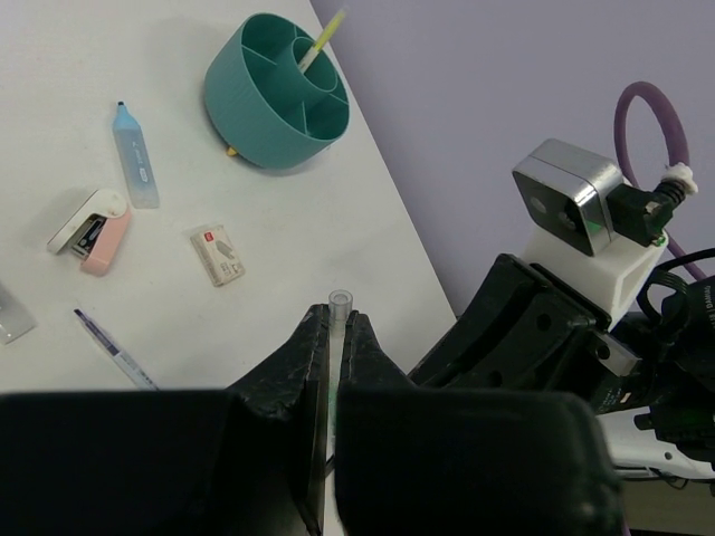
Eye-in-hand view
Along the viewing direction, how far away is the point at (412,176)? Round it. About 30 in.
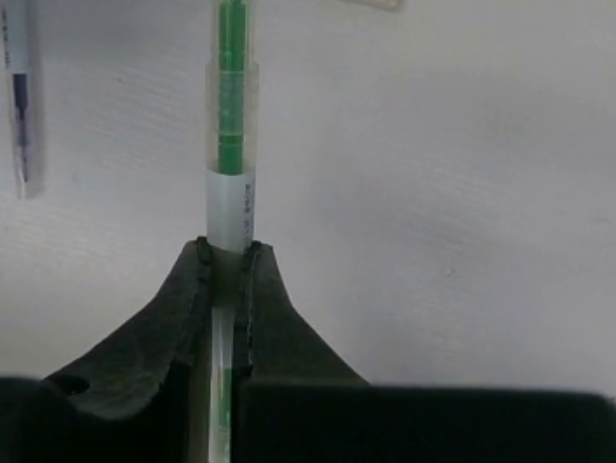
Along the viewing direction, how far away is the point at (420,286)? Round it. About 12 in.
